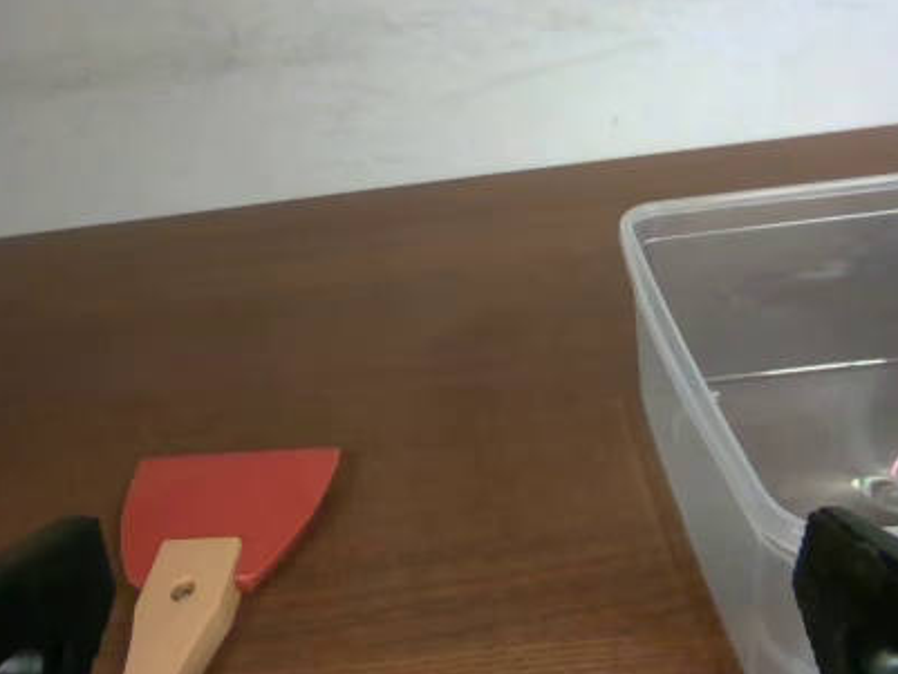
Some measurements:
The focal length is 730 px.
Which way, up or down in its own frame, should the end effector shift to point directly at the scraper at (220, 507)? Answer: Down
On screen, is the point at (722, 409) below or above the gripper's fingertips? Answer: Above
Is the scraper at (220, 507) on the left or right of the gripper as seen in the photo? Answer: Left
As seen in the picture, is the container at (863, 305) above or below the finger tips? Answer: Above
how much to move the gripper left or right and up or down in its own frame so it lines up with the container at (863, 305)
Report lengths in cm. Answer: Right 19.3 centimeters / down 8.5 centimeters
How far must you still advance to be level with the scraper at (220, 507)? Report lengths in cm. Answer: 16.9 centimeters
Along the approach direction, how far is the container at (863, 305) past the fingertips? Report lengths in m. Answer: 0.238 meters
